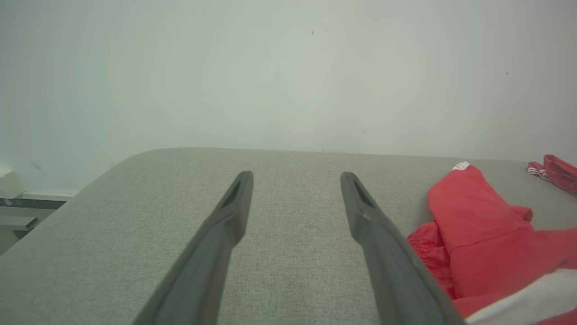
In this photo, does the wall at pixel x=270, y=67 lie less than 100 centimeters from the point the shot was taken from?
yes
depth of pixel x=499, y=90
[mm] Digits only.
595
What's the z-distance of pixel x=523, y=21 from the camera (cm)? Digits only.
52.2
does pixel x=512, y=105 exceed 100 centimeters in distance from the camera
no
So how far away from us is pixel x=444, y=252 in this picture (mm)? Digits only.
206
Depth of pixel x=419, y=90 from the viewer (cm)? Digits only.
59.3
